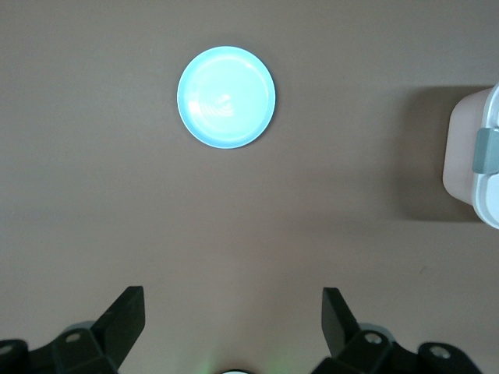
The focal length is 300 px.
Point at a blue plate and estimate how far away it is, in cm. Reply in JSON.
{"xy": [226, 93], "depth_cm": 57.3}
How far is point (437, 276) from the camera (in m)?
0.622
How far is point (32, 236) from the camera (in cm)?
65.5
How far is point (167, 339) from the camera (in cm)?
68.3
